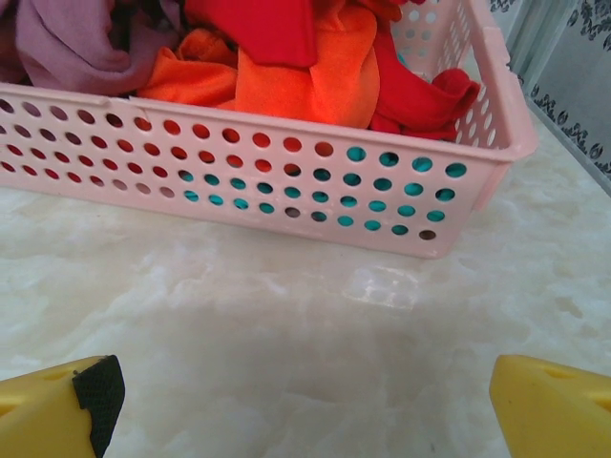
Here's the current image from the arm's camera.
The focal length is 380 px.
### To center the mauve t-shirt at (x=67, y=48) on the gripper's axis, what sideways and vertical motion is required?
10.9 cm left and 7.5 cm up

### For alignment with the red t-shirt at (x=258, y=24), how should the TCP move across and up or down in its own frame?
2.3 cm left and 8.5 cm up

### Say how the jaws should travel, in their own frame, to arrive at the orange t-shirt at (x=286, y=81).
1.0 cm left, 5.9 cm up and 13.8 cm forward

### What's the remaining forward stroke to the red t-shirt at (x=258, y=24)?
14.2 cm

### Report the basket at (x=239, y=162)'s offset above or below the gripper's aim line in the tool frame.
2.1 cm up

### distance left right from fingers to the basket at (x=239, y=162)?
3.4 cm left

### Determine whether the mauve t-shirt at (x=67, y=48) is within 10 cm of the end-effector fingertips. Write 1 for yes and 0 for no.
0

